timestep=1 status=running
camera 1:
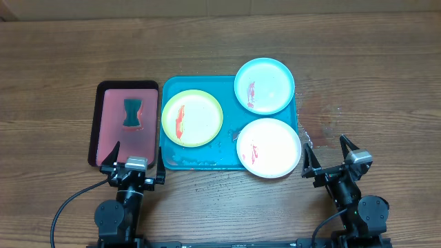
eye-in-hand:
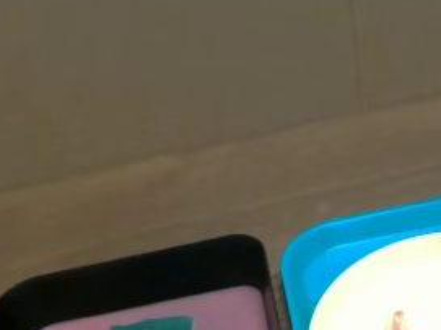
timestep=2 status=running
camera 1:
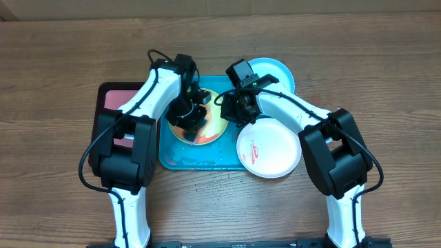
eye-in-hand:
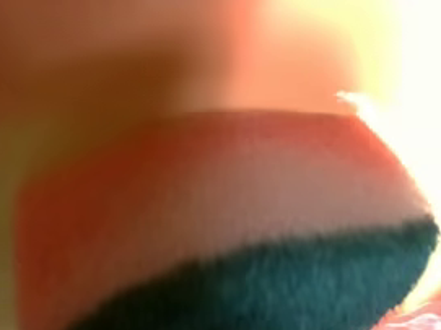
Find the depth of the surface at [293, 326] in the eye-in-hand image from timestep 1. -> About 0.315 meters from the camera.
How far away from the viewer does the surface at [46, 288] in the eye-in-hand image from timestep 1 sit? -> The surface at [46, 288] in the eye-in-hand image from timestep 1 sits about 0.369 meters away.
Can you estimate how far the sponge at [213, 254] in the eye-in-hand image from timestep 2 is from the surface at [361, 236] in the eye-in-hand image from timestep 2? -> About 0.018 meters.
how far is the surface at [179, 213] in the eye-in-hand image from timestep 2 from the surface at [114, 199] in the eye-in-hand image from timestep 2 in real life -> The distance is about 0.009 meters.
